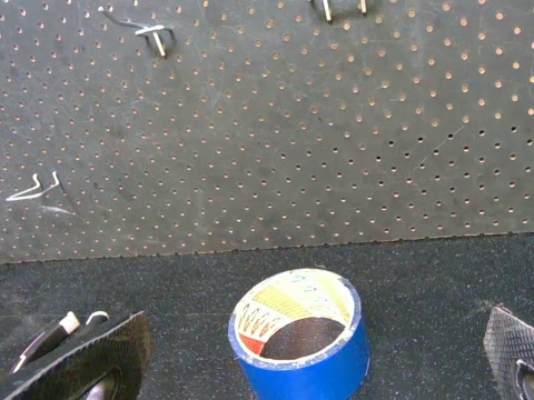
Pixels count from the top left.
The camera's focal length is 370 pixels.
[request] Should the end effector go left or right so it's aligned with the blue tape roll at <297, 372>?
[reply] Left
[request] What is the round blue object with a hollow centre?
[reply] It is a roll of blue tape.
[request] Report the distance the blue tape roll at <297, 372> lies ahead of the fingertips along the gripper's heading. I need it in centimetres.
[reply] 6.4 cm
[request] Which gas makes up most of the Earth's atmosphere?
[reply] Nitrogen makes up most of the Earth's atmosphere.
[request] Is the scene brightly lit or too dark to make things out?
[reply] The scene is brightly lit, and things are easy to make out.
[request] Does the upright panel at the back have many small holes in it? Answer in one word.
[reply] Yes
